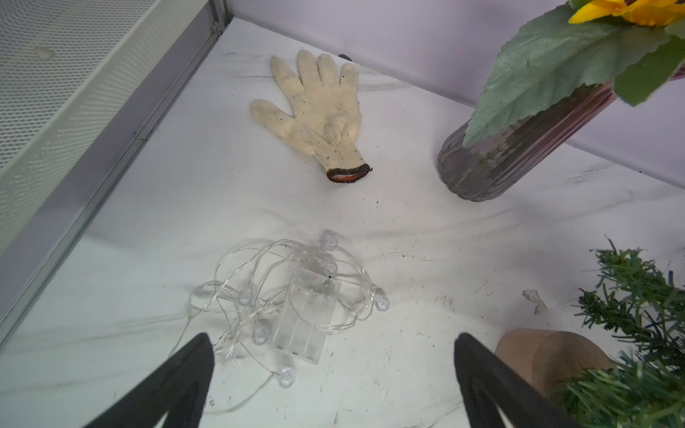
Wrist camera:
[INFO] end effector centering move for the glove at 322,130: left: 21 millimeters / up: 30 millimeters
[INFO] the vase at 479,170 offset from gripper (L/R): right: 176 millimeters
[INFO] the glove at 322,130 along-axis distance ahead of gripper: 287 millimeters
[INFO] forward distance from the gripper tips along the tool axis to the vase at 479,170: 223 millimeters
